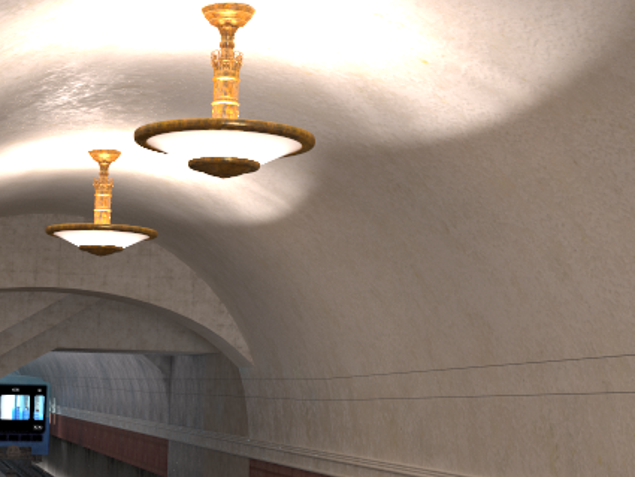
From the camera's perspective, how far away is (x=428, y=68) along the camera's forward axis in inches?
305

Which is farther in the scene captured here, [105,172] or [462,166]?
[105,172]

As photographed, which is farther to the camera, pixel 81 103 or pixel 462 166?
pixel 81 103

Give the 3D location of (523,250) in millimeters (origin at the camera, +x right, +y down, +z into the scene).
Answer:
(1385, 80, 8963)

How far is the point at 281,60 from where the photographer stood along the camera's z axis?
840cm

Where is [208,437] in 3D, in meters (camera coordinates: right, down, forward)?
(-1.66, 3.03, 20.13)

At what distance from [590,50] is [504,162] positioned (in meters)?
1.78

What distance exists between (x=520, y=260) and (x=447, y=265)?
117 centimetres

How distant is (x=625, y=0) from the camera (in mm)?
6020

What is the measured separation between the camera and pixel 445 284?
411 inches

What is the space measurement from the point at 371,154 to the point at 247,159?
2570 mm

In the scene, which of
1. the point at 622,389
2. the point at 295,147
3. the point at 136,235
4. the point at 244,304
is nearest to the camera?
the point at 295,147

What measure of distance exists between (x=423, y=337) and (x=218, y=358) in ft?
29.1

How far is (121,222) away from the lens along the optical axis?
53.6ft

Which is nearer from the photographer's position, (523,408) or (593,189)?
(593,189)

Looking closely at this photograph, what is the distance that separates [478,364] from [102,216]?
12.1 ft

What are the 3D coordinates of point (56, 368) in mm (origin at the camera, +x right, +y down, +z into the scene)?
(-7754, 3854, 39052)

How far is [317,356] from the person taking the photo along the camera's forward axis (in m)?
14.4

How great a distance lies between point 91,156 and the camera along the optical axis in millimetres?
11951

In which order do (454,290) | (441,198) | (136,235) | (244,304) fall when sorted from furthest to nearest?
(244,304)
(136,235)
(454,290)
(441,198)

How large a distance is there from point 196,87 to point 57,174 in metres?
4.28

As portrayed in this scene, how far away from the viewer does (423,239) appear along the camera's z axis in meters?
10.3

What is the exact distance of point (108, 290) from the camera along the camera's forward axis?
54.5 ft
